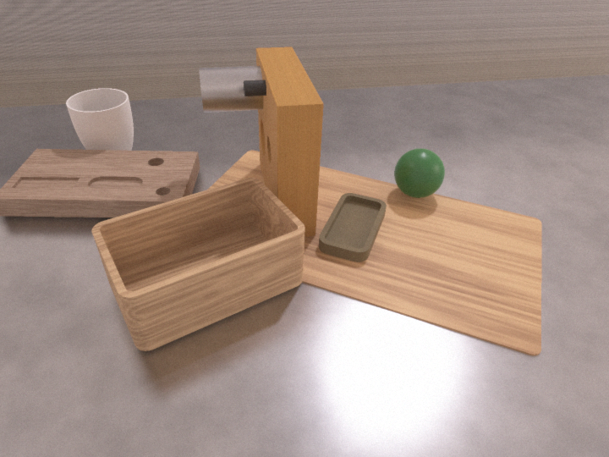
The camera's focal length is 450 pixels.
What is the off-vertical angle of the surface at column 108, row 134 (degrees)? about 5°
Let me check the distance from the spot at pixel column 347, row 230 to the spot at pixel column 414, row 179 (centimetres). about 10 centimetres
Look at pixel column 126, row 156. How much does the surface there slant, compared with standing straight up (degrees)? about 90°
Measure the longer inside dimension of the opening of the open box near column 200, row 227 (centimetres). about 15 centimetres
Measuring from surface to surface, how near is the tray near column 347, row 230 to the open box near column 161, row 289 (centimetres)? about 4 centimetres
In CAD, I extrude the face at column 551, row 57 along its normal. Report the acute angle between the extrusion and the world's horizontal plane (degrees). about 0°
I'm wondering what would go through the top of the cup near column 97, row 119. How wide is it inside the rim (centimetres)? about 7 centimetres
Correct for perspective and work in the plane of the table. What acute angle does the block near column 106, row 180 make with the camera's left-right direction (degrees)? about 1°
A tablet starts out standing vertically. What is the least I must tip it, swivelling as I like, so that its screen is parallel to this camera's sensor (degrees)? about 39°
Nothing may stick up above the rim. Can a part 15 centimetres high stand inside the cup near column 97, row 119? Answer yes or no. no
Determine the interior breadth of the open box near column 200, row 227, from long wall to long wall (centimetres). about 9 centimetres
